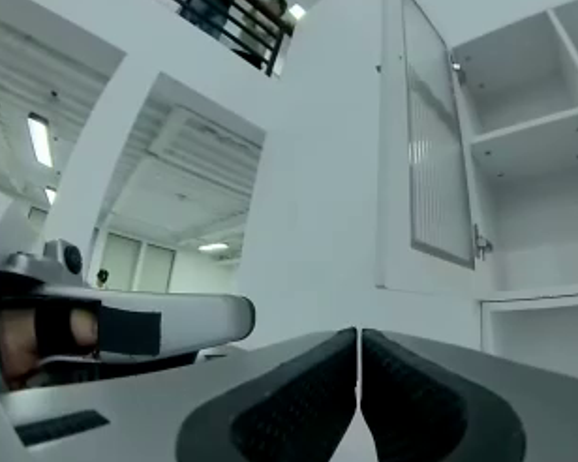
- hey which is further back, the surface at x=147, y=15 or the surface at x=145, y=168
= surface at x=145, y=168
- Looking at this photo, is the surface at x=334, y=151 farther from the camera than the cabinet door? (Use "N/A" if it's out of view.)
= Yep
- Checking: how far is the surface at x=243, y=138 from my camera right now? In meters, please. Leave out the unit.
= 1.91
